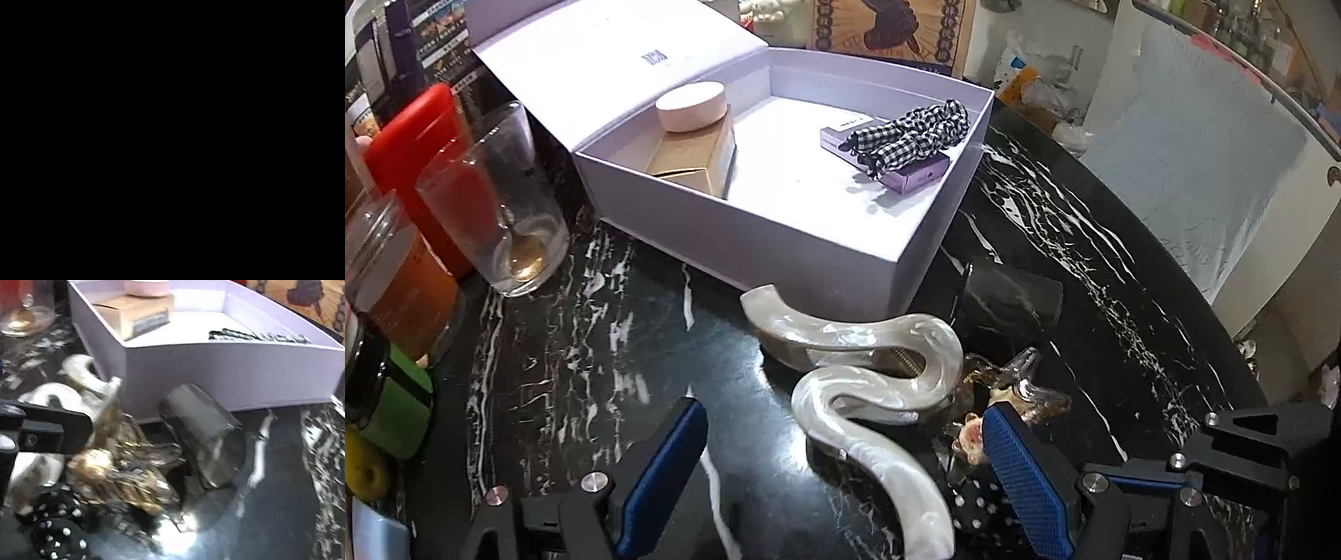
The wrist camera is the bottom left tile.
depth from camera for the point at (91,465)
In this image, the depth of the point at (91,465) is roughly 12.8 centimeters.
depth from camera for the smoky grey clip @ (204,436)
In this image, the depth of the smoky grey clip @ (204,436) is roughly 14.0 centimeters.
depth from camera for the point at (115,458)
In this image, the depth of the point at (115,458) is roughly 14.0 centimeters.
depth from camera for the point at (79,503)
In this image, the depth of the point at (79,503) is roughly 13.1 centimeters.
